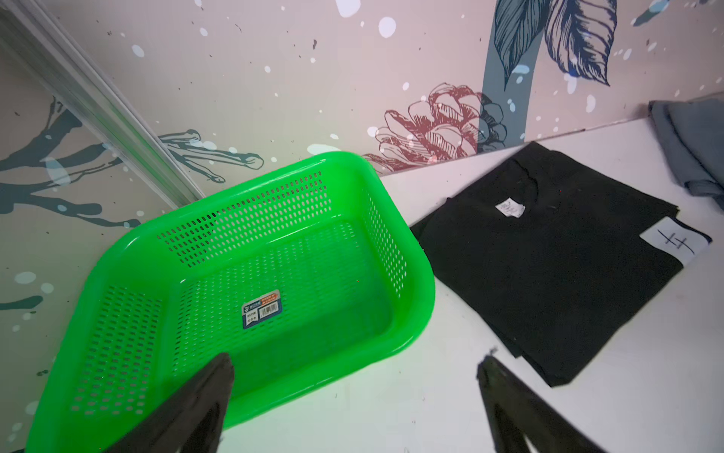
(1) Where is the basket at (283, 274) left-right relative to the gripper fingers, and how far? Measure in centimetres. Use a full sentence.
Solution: Taken left-right from the claw, the basket at (283, 274) is located 11.2 cm to the left.
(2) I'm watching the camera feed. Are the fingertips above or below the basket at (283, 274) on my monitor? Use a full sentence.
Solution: In the image, the fingertips are below the basket at (283, 274).
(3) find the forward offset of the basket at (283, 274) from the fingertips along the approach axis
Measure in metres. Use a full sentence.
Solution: Looking down the gripper's axis, the fingertips are behind the basket at (283, 274) by 0.240 m.
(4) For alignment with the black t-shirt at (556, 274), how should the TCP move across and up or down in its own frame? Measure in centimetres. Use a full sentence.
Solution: The gripper should go 23.5 cm to the right and 10.0 cm down.
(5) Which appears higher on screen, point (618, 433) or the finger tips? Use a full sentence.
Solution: The finger tips are higher in the shot.
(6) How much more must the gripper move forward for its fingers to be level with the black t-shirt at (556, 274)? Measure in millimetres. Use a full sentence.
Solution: The forward distance from the fingertips along the gripper's pointing direction to the black t-shirt at (556, 274) is 179 mm.
